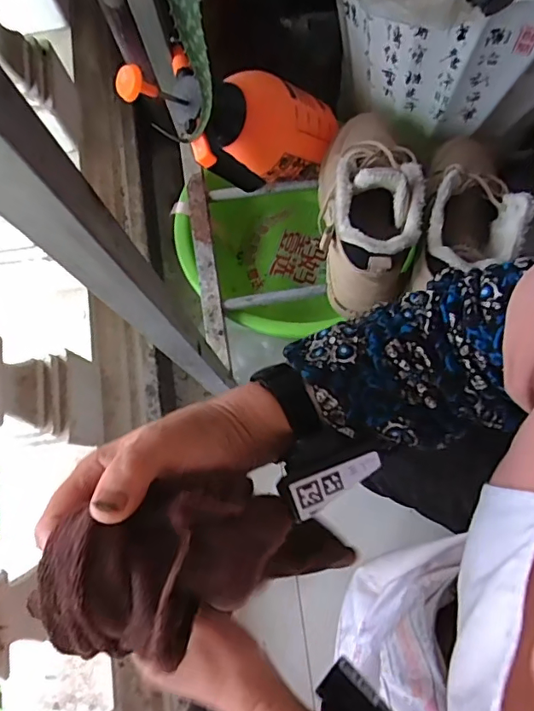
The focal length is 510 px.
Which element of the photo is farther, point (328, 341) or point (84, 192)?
point (328, 341)

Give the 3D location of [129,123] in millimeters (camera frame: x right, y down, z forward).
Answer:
(-210, -355, 781)

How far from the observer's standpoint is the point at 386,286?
576 millimetres

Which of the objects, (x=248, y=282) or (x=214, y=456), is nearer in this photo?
(x=214, y=456)

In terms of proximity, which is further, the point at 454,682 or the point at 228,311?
the point at 228,311

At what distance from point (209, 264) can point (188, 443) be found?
0.413 m

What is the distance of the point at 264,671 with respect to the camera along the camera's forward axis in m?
0.363

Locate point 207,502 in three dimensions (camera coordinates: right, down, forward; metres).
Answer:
(-0.031, 0.078, 0.271)

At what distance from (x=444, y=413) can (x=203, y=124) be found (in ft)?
1.316

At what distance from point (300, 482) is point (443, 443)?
118 mm

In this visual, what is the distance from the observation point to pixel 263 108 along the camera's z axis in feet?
2.048

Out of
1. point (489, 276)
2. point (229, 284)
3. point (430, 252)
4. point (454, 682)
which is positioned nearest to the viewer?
point (454, 682)

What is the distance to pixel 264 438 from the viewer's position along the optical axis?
1.110 feet

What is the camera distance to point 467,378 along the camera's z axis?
1.098 feet

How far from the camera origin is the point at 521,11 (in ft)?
1.444

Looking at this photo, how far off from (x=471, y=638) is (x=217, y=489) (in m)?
0.160

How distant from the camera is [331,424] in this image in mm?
330

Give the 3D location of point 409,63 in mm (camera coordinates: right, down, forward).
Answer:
(159, -327, 572)

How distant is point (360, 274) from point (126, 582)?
1.371 feet

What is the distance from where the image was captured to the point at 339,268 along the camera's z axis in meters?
0.595

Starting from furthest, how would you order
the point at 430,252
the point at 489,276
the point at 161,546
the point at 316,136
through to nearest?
the point at 316,136 > the point at 430,252 > the point at 489,276 > the point at 161,546

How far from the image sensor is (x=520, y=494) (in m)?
0.277

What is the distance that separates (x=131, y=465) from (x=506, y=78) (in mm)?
558
